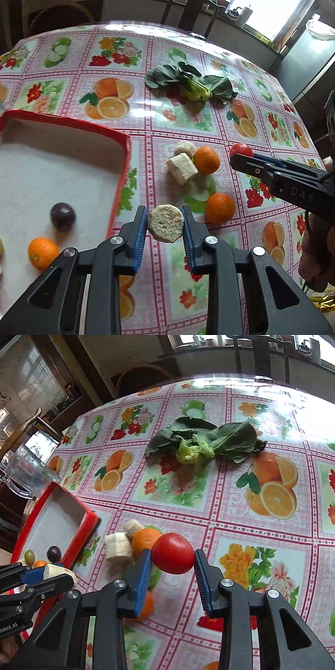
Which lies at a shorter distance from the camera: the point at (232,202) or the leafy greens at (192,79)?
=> point at (232,202)
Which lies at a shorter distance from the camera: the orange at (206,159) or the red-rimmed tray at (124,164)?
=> red-rimmed tray
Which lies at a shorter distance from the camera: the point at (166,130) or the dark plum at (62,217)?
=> dark plum at (62,217)
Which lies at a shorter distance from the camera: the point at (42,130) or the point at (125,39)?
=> point at (42,130)
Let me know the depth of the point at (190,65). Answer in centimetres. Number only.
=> 25.6
